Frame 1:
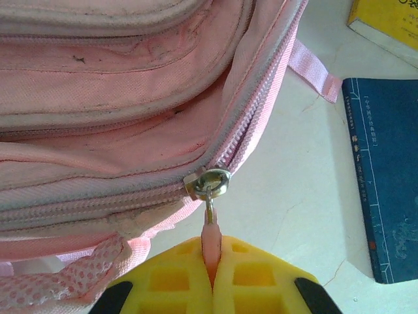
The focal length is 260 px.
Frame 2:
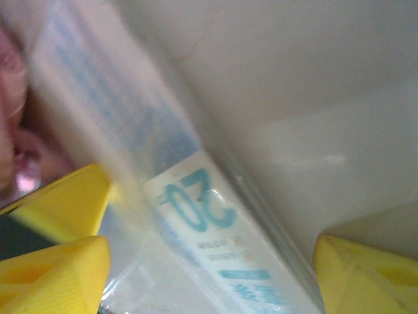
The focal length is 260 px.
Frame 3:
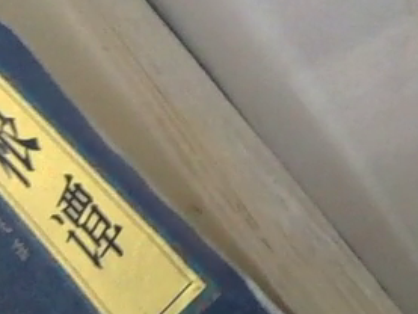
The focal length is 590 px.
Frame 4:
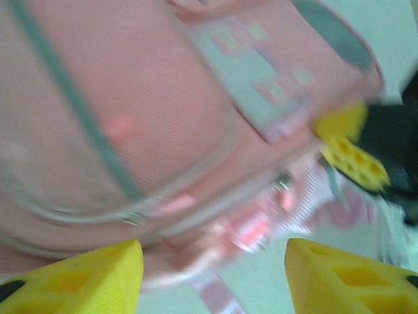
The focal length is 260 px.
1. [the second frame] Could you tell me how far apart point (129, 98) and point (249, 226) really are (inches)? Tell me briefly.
They're about 3 inches apart.
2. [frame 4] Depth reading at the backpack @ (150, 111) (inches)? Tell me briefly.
About 7 inches.
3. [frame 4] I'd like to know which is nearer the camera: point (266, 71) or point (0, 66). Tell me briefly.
Point (0, 66) is the nearer one.
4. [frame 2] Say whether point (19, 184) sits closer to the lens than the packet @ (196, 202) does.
Nope.
